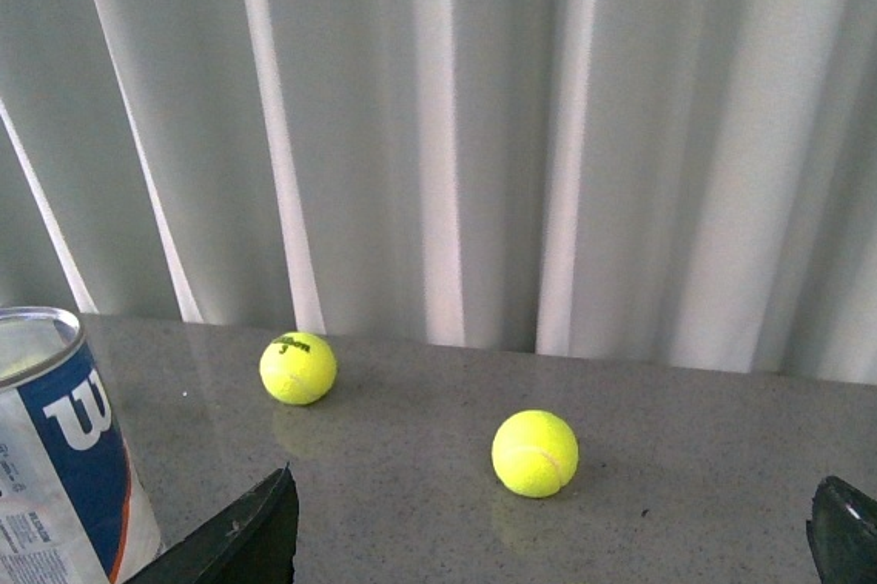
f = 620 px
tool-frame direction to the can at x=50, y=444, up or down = down
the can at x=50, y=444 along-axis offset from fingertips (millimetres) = 115
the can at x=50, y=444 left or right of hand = left
